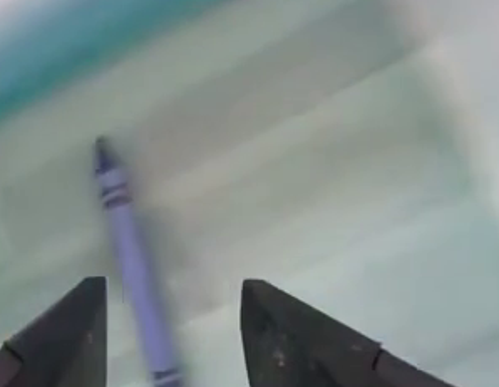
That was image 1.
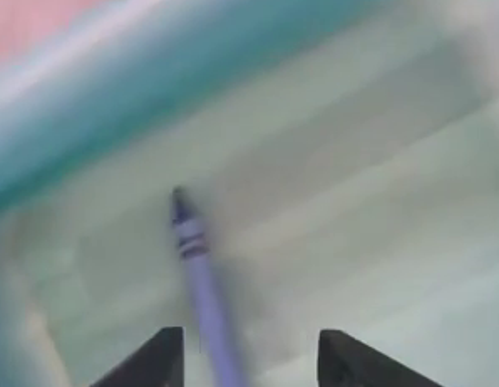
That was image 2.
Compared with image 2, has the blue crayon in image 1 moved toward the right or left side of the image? left
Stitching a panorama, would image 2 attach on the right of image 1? no
